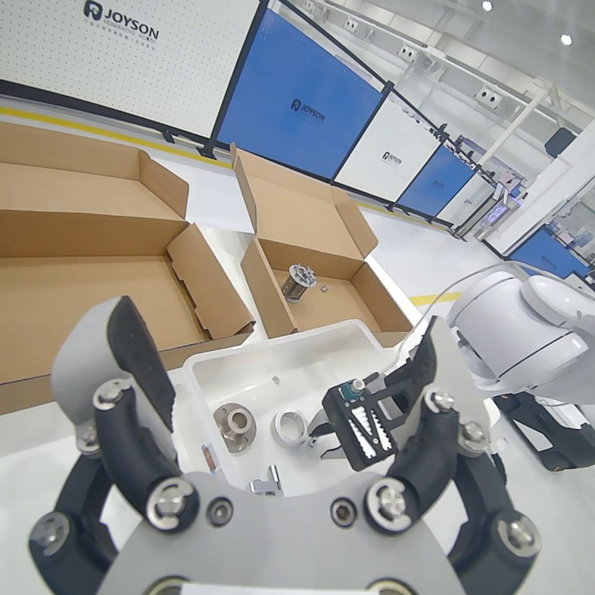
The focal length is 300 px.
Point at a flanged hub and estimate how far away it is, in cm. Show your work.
Position in the image: (234, 423)
Edge pixels: (227, 403), (247, 448)
Span in pixels = sqrt((247 - 227)^2 + (448 - 403)^2) = 49 px
Actual span: about 5.7 cm
Depth = focal length * actual span / span in pixels = 300 * 5.7 / 49 = 34.9 cm
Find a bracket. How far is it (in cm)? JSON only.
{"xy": [272, 485], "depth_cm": 31.8}
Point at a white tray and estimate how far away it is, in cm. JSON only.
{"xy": [352, 325], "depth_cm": 45.3}
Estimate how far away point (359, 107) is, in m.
1.970
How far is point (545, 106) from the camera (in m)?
3.552
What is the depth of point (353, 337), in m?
0.466
